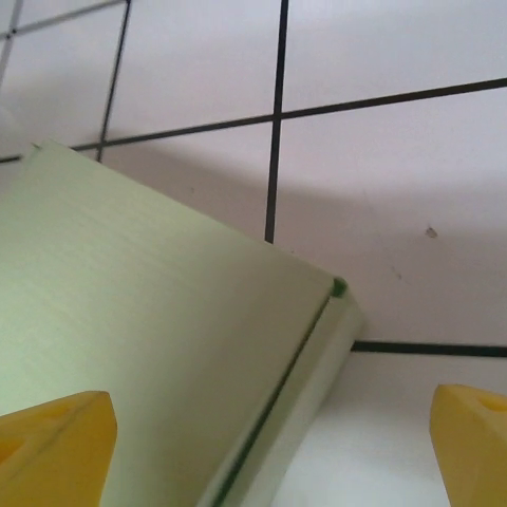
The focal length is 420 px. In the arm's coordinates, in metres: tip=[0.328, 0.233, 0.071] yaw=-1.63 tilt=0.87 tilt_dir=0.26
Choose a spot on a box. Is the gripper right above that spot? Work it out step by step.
Box: pixel (114, 338)
Where the gripper would land: (299, 410)
Offset right in the picture ≈ -0.054 m
Offset up in the picture ≈ 0.022 m
Picture right, in the arm's axes = (cos(yaw), sin(yaw)) = (cos(-1.63), sin(-1.63)) = (-0.059, -0.998)
Picture up, in the arm's axes = (-sin(yaw), cos(yaw)) = (0.998, -0.059)
Move = offset right × picture right + offset up × picture up = -0.054 × (-0.059, -0.998) + 0.022 × (0.998, -0.059) = (0.025, 0.053) m
Goal = tip + move = (0.328, 0.233) + (0.025, 0.053) = (0.353, 0.286) m
Length of the move = √(0.025² + 0.053²) = 0.059 m
Lined up (within 0.02 m)? 0.059 ≥ 0.02, so no
